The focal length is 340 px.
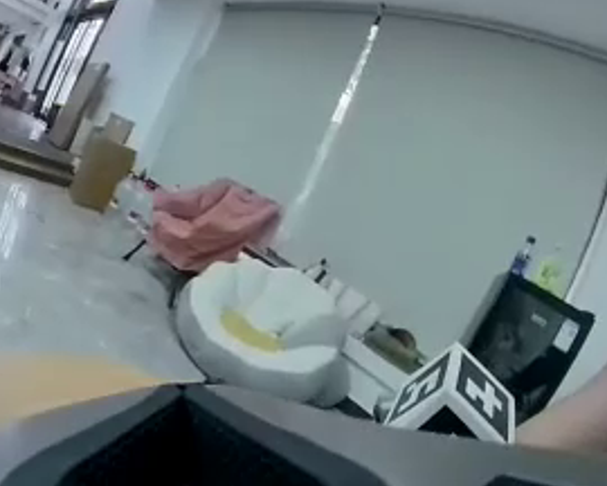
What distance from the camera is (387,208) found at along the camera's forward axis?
7.496 feet

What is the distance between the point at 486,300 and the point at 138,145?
10.435ft

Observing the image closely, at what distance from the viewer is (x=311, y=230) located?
248.5 centimetres

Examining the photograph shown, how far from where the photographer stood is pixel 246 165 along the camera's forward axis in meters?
2.76

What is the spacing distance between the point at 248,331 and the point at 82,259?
1102 mm

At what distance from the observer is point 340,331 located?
1.95 m

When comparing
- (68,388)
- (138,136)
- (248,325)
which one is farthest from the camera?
(138,136)

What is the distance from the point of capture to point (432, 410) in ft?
0.68

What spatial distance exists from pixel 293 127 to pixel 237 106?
621 millimetres

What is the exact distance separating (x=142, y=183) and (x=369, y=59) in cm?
215.2

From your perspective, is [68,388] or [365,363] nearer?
[68,388]

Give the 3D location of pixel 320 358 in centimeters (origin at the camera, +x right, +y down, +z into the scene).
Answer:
(9.9, 56.3, 169.6)

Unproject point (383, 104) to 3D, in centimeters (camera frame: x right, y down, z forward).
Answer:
(58.6, -93.1, 235.3)

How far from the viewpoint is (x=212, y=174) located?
2.89 metres

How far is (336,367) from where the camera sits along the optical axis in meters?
1.83

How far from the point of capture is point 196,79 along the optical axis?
3091 millimetres

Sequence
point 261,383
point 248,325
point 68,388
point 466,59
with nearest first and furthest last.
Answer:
point 68,388, point 261,383, point 248,325, point 466,59

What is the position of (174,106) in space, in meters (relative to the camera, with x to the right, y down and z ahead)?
(-1.239, -1.398, 3.112)

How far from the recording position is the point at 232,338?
158.0 cm

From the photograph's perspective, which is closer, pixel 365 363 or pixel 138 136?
pixel 365 363

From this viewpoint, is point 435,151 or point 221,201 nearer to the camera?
point 435,151

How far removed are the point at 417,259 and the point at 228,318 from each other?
118.9 cm

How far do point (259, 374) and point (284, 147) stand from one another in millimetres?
1757
